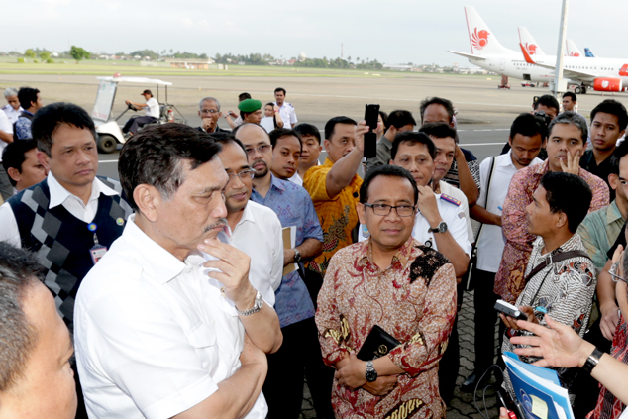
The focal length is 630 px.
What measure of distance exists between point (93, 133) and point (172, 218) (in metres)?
1.94

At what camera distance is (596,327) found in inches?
154

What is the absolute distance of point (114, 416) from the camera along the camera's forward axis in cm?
212

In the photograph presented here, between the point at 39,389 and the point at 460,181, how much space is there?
508 centimetres

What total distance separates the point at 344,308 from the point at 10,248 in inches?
77.7

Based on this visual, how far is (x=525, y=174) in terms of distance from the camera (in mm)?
4697

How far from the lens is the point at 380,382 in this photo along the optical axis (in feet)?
9.25

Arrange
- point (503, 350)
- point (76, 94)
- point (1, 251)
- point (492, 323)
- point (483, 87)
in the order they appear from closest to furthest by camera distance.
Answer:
point (1, 251) → point (503, 350) → point (492, 323) → point (76, 94) → point (483, 87)

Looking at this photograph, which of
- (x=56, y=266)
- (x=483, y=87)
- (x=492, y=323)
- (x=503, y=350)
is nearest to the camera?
(x=503, y=350)

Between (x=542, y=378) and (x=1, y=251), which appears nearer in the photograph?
(x=1, y=251)

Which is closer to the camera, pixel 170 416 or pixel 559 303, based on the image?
pixel 170 416

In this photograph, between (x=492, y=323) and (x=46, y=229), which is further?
(x=492, y=323)

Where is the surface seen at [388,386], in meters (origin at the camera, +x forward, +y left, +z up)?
(2.84, -0.36, -0.83)

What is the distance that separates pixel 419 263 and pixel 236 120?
9972mm

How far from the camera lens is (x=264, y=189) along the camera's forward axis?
4705mm

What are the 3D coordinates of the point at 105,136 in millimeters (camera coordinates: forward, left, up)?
(17323, 5065, 1741)

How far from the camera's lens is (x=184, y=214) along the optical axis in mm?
2267

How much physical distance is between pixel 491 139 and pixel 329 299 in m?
21.9

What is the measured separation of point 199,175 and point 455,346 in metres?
2.26

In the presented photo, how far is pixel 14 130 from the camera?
12.6 meters

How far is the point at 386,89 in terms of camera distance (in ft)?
182

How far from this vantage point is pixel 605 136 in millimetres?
5793

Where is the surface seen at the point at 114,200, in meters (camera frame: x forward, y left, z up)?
(3.82, 1.08, 0.03)
